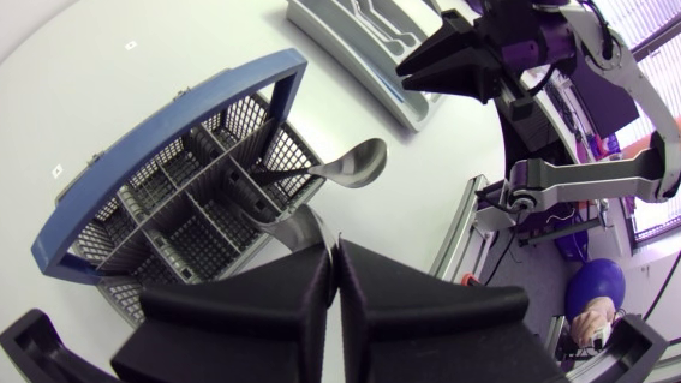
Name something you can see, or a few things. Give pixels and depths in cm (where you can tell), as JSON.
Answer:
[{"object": "spoon", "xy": [351, 163]}, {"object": "basket", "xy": [166, 207], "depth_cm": 18.7}]

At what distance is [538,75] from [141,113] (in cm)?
164.3

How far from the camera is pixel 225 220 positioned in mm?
299

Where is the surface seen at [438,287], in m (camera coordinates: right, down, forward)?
(0.021, 0.020, 0.052)

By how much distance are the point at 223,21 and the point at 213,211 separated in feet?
1.136

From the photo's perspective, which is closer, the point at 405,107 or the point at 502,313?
the point at 502,313

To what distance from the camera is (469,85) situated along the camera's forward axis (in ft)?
0.709

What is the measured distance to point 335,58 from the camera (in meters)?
0.453

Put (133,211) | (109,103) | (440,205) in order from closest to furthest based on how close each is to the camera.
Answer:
(133,211) → (109,103) → (440,205)

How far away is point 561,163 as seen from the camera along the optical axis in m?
1.413

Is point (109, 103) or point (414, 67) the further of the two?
point (109, 103)

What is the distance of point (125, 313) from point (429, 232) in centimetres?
42.6

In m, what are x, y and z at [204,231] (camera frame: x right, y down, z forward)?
(-0.155, 0.048, 0.284)

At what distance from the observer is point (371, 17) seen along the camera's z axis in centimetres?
53.5

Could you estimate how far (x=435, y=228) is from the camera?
1.452ft

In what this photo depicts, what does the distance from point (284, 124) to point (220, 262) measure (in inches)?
6.81

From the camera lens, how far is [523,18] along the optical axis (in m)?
0.158

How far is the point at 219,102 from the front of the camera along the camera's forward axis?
12.1cm
